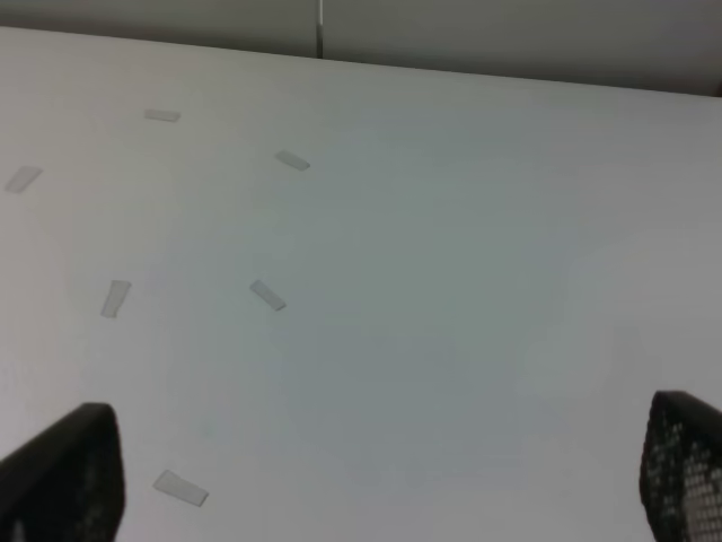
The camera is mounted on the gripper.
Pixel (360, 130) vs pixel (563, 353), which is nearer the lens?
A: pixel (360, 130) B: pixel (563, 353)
B: pixel (563, 353)

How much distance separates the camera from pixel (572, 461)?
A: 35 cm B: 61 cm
A: 35 cm

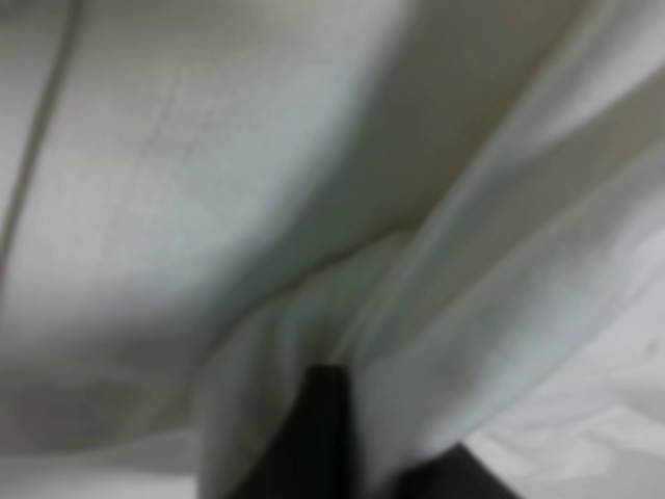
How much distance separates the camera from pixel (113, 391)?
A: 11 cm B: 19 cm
A: 11 cm

